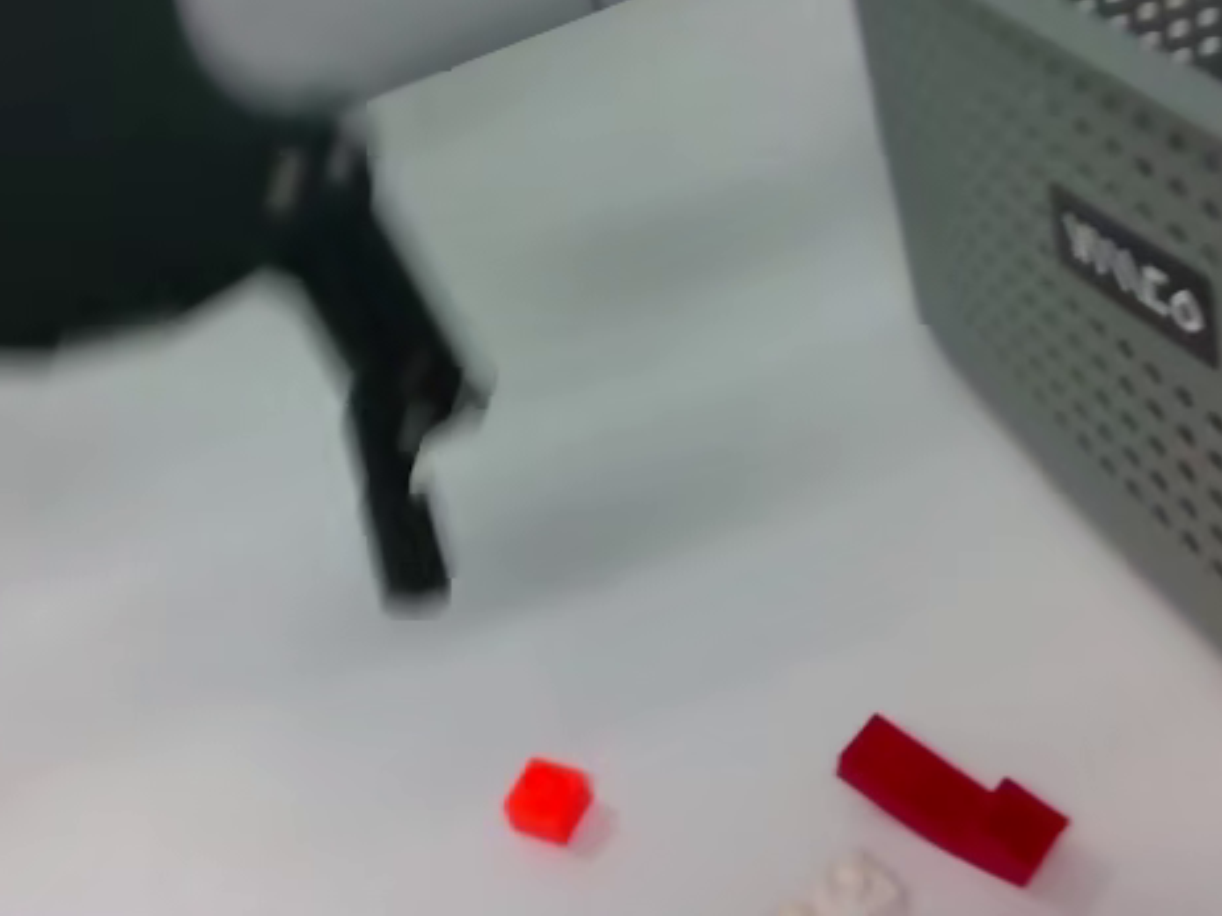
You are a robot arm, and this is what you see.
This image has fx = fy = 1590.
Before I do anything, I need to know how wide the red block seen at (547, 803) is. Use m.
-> 0.019m
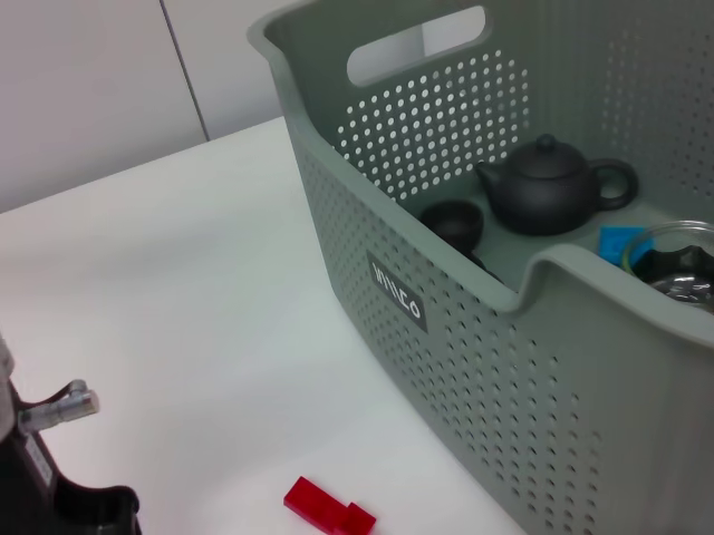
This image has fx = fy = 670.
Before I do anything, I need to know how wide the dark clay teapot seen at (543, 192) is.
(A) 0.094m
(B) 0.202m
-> A
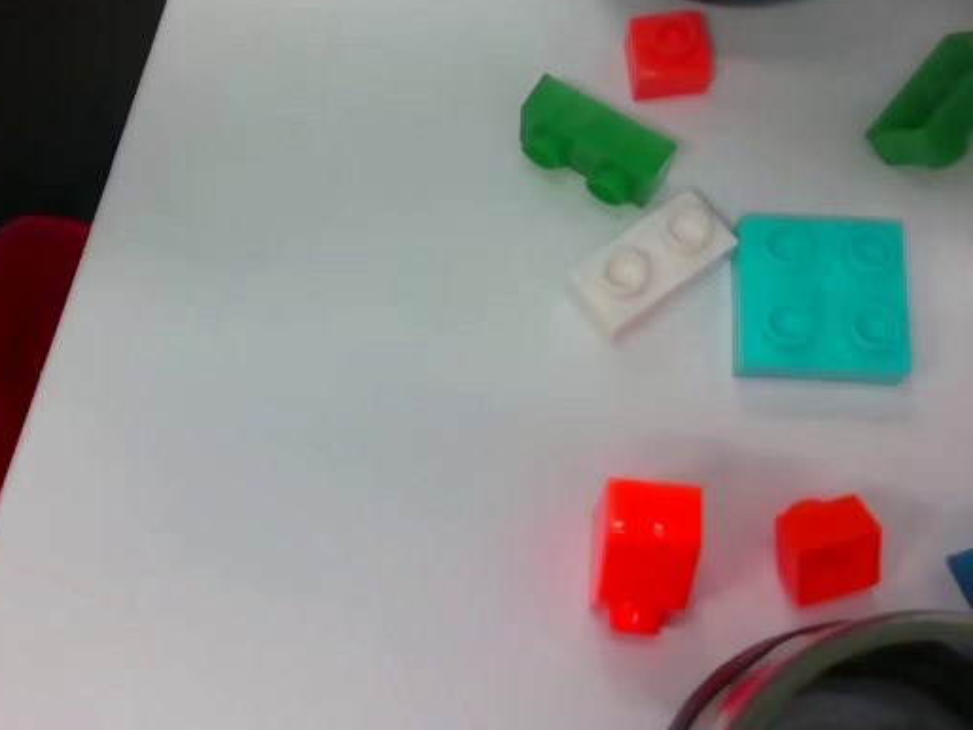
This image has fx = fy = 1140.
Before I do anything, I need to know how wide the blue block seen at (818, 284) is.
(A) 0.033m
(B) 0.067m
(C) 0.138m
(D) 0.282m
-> A
